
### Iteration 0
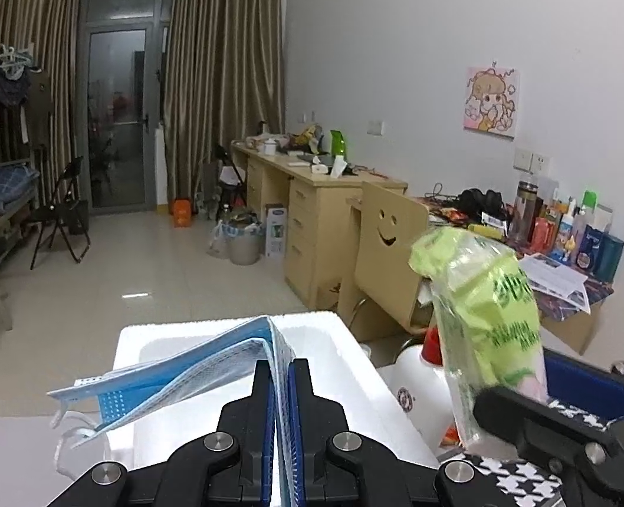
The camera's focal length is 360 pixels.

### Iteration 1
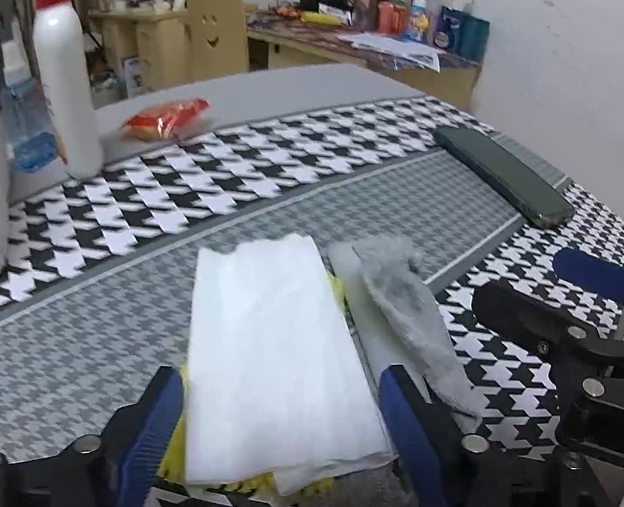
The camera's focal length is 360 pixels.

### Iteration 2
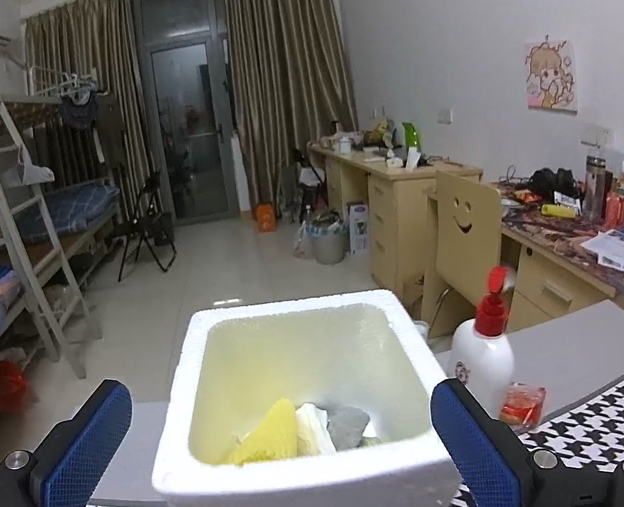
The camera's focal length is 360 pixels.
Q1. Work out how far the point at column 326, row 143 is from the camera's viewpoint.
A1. Around 9.7 ft

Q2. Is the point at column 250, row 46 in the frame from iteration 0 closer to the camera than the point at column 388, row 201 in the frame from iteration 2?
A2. No

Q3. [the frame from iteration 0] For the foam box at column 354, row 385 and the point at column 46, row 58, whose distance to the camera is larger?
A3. The point at column 46, row 58

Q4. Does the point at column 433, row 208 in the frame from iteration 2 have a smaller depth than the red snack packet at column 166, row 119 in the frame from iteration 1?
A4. No

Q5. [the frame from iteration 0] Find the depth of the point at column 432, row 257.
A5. Around 0.4 ft

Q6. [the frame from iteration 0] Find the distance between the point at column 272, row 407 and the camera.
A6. Around 0.3 ft

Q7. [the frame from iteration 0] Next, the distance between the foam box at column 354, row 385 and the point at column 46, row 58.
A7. Around 12.1 ft

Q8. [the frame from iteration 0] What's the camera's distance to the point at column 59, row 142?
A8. Around 8.8 ft

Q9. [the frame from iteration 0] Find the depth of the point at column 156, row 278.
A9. Around 7.2 ft

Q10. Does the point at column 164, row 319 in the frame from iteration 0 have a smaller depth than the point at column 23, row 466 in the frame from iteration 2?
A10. No

